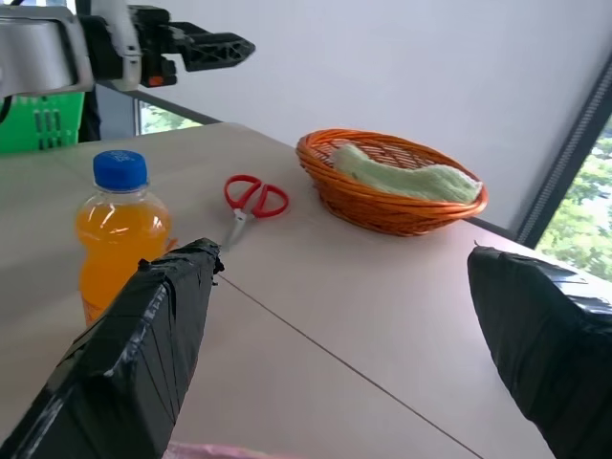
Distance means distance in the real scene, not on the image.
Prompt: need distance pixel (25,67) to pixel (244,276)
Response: 0.238 m

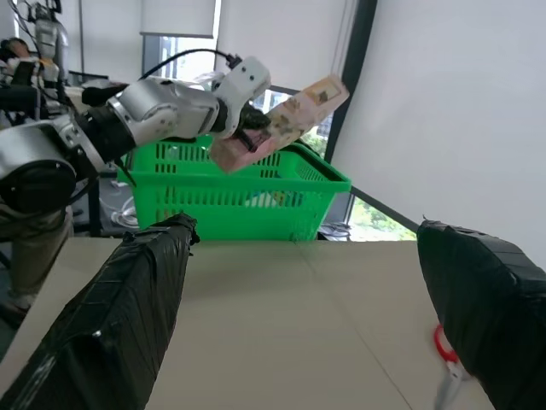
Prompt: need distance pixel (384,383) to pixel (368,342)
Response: 0.058 m

